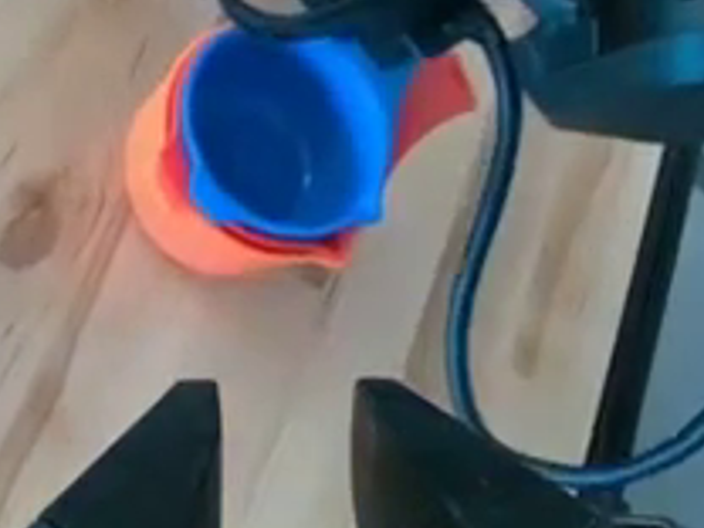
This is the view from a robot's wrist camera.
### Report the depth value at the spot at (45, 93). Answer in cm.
About 38.8 cm from the camera.

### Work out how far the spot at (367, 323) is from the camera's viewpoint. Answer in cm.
Approximately 43.9 cm.

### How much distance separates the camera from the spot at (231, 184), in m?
Around 0.349 m.

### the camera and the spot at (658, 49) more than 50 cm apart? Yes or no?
No

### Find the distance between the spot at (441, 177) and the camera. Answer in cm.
47.5 cm from the camera.

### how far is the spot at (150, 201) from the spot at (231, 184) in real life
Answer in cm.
~3.9 cm

